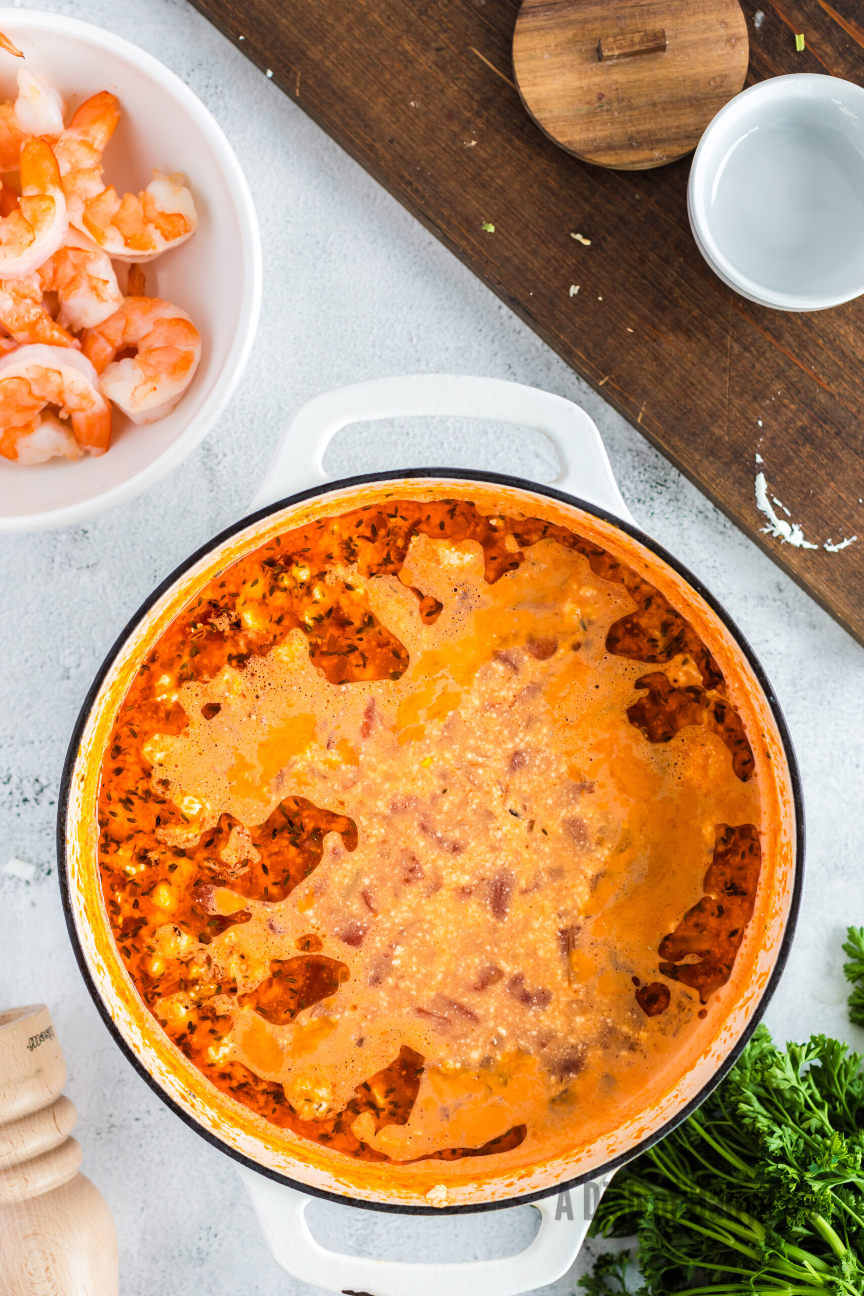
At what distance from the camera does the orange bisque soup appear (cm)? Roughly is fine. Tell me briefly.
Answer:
Estimated at 54 centimeters.
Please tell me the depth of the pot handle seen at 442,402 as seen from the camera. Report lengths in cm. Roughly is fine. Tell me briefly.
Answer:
Around 46 centimeters.
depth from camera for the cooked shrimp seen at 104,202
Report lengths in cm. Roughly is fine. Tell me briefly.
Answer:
47 centimeters.
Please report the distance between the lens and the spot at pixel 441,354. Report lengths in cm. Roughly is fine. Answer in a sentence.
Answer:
I'd say 54 centimeters.
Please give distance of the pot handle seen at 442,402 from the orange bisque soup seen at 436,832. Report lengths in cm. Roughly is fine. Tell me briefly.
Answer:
About 18 centimeters.
